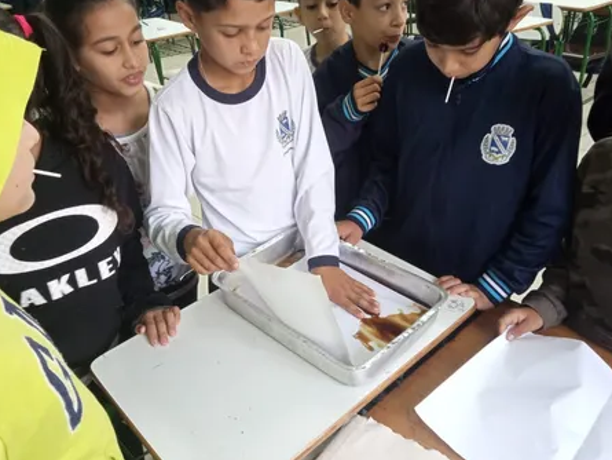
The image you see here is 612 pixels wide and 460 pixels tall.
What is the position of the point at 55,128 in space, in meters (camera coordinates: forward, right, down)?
(0.97, -0.42, -0.17)

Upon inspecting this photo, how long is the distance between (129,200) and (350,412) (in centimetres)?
59

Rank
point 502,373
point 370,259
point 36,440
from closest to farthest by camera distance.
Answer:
point 36,440, point 502,373, point 370,259

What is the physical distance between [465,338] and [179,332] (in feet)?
1.52

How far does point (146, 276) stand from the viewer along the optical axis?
1.12 meters

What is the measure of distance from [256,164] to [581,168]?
1.95 feet

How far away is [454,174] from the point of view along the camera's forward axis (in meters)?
1.10

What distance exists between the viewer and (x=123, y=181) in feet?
3.52

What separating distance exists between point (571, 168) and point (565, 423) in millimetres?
438

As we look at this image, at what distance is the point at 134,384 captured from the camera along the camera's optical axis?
2.76ft

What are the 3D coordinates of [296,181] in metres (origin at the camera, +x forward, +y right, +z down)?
(1.23, -0.02, -0.10)

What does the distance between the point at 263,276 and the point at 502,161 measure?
0.48 meters

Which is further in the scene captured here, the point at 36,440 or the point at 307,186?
the point at 307,186

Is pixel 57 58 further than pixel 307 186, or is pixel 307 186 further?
pixel 307 186

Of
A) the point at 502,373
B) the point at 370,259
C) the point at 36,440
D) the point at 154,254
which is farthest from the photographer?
the point at 154,254

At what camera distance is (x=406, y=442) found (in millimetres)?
772

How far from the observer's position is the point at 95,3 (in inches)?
46.3

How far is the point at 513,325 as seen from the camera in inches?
37.2

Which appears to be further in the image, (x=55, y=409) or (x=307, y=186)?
(x=307, y=186)

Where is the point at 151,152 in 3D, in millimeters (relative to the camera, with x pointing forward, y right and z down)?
(1096, -292, -147)

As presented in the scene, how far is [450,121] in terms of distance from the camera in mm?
1083

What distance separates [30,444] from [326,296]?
1.54 ft

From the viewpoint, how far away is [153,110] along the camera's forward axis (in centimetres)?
108
